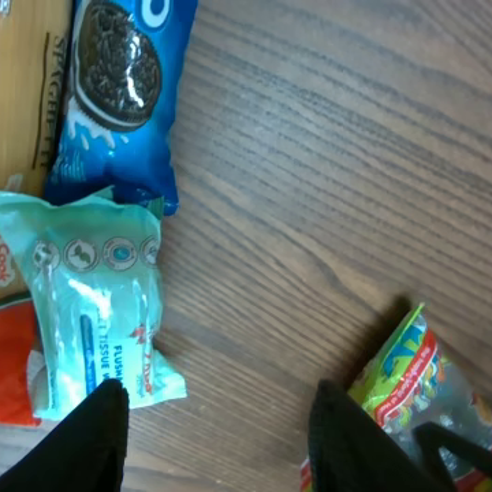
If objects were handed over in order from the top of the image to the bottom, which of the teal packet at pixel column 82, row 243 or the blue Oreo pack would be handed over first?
The blue Oreo pack

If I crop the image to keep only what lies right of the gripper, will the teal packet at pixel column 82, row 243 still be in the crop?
No

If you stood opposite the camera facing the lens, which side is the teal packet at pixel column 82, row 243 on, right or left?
Right

